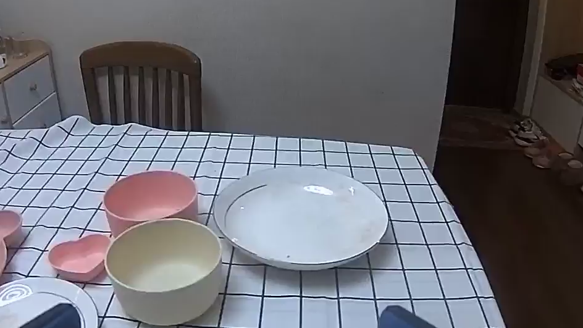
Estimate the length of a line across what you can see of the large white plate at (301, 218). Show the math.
Real span ≈ 20.3 cm
Edge pixels: (214, 218), (388, 218)
Span in the image = 388 − 214 = 174 px
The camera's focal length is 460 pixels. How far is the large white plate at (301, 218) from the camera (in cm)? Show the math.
Depth = focal length × real span ÷ span in the image = 460 × 20.3 ÷ 174 = 53.7 cm
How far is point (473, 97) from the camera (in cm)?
280.0
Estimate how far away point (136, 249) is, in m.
0.47
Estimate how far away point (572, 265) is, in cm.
151.3
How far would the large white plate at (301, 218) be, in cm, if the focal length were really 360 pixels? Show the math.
Depth = focal length × real span ÷ span in the image = 360 × 20.3 ÷ 174 = 42.0 cm
